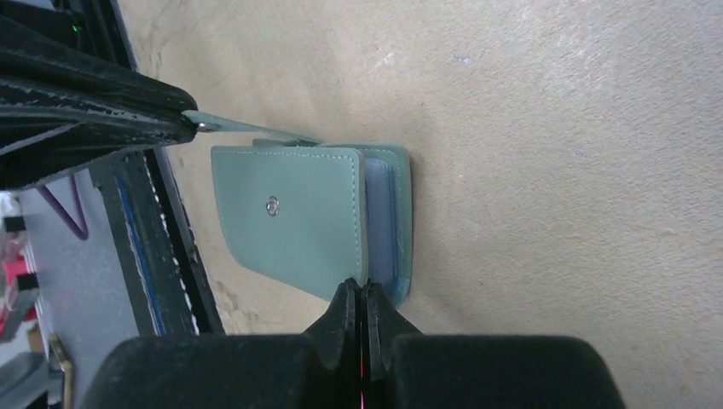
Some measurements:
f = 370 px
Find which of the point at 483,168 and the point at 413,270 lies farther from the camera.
the point at 413,270
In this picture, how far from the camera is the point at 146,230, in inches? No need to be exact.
13 inches
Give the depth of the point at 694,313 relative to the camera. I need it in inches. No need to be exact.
4 inches
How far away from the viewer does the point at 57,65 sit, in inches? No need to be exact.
5 inches
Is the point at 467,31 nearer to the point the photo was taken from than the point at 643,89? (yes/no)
no
